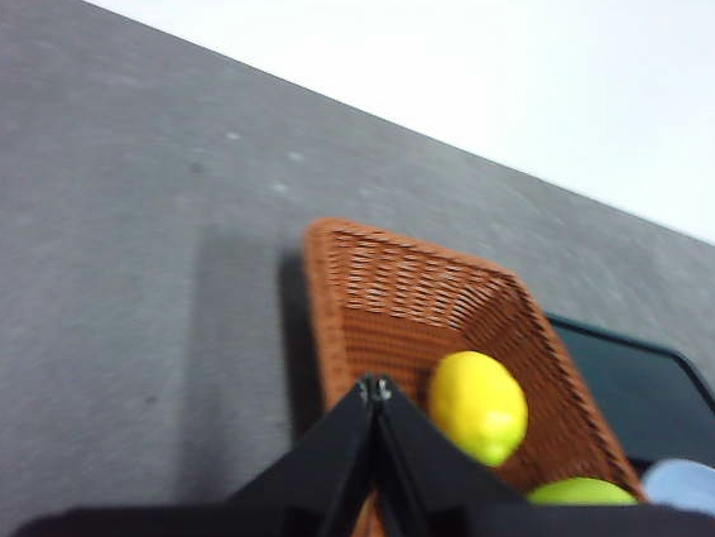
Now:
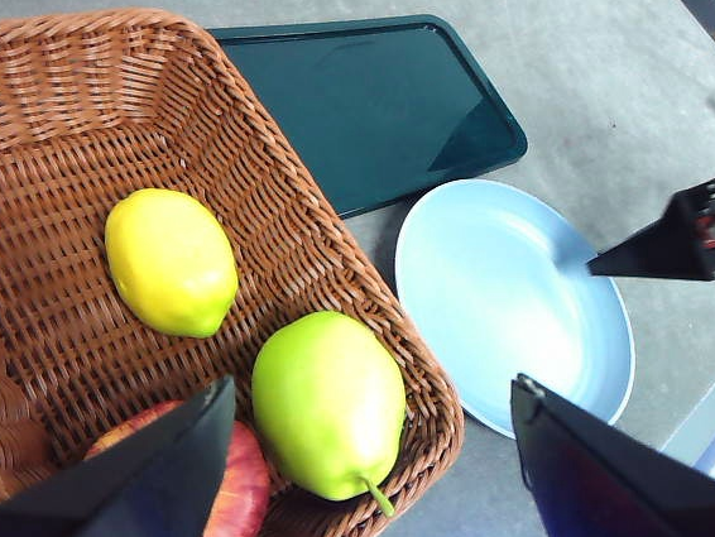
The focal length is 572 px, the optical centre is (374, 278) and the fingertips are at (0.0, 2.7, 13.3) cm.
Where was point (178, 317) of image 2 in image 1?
[479, 436]
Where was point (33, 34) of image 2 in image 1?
[428, 252]
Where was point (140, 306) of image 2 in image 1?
[454, 418]
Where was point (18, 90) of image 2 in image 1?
[402, 279]
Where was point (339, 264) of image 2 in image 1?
[603, 461]
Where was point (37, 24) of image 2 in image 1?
[433, 247]
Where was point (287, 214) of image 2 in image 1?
[562, 414]
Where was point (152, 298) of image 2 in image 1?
[466, 413]
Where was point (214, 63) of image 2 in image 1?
[528, 303]
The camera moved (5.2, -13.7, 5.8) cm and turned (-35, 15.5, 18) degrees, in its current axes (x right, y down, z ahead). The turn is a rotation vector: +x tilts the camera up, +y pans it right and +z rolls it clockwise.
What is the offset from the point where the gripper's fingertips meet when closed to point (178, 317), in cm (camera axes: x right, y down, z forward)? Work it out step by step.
In image 1: (479, 436)
Lens distortion: small
Corrected for the turn = (479, 436) rotated by (35, -15.5, -18) degrees = (308, 62)
Shift in y = 62 - 317 = -255 px
Pixels from centre = 62 - 278 = -216 px
Depth = (focal length × move down - pixels from centre × move ahead) / shift = (572 × (-13.7) - (-216) × 5.8) / (-255) = (-7836.4 - (-1252.8)) / (-255) = -6583.6 / (-255) = 25.8 cm
Right of the camera = (x - centre x) × depth / focal length = (178 - 374) × 25.8 / 572 = -8.8 cm
Down from the camera = (y - centre y) × depth / focal length = (317 - 278) × 25.8 / 572 = 1.8 cm
Offset = (right, down, depth) - fingertips = (-8.8, 1.8, 25.8) - (0.0, 2.7, 13.3) = (-8.8, -0.9, 12.5) cm
Between the fingers? no
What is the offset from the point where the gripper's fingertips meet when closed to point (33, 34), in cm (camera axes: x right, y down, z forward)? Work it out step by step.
In image 1: (428, 252)
Lens distortion: small
Corrected for the turn = (428, 252) rotated by (35, -15.5, -18) degrees = (181, -155)
Shift in y = -155 - 34 = -189 px
Pixels from centre = -155 - 278 = -433 px
Depth = (focal length × move down - pixels from centre × move ahead) / shift = (572 × (-13.7) - (-433) × 5.8) / (-189) = (-7836.4 - (-2511.4)) / (-189) = -5325 / (-189) = 28.2 cm
Right of the camera = (x - centre x) × depth / focal length = (33 - 374) × 28.2 / 572 = -16.8 cm
Down from the camera = (y - centre y) × depth / focal length = (34 - 278) × 28.2 / 572 = -12.0 cm
Offset = (right, down, depth) - fingertips = (-16.8, -12.0, 28.2) - (0.0, 2.7, 13.3) = (-16.8, -14.7, 14.9) cm
Between the fingers? no
